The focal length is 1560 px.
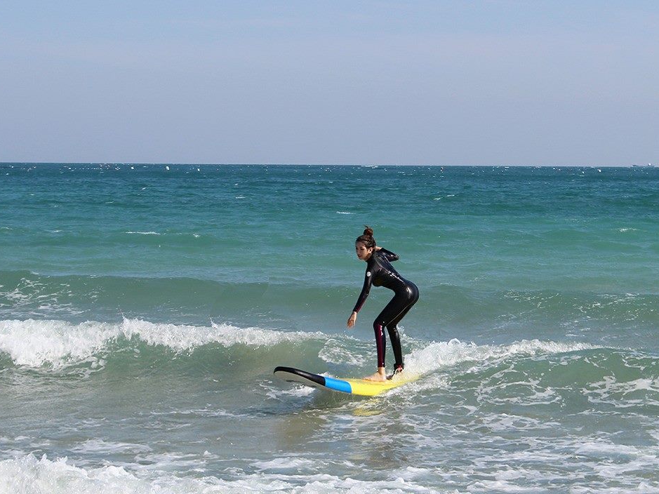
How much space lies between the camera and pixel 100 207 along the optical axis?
2724 inches

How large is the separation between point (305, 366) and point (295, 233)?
27.4 m

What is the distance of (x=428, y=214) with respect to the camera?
6269cm

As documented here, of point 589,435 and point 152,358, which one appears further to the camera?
point 152,358

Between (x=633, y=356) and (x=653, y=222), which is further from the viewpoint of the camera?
(x=653, y=222)

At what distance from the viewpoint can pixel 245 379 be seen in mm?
19656

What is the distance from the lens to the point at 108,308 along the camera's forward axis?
27419 millimetres

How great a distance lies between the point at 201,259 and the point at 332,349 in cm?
1611

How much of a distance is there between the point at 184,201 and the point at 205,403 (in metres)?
60.4

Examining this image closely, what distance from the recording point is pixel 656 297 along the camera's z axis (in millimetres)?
27691

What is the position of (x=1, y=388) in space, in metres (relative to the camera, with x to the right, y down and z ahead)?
(-3.98, 1.71, 18.89)

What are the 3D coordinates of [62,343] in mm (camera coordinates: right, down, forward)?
(-3773, 1362, 21997)

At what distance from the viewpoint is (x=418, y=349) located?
21532mm

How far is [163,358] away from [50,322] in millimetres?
2757

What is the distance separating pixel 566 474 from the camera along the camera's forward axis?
42.5 ft

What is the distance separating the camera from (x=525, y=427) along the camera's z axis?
15.6 m

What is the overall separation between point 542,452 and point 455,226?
38868 mm

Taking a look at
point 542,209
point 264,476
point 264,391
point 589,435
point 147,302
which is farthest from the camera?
point 542,209

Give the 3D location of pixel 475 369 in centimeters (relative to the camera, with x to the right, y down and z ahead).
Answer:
(183, 153, 1952)

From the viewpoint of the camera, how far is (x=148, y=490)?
11890mm

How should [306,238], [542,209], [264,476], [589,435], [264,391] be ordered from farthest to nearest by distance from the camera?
[542,209] > [306,238] > [264,391] > [589,435] > [264,476]

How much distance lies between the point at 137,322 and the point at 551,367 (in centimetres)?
704

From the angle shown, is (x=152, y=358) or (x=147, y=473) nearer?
(x=147, y=473)
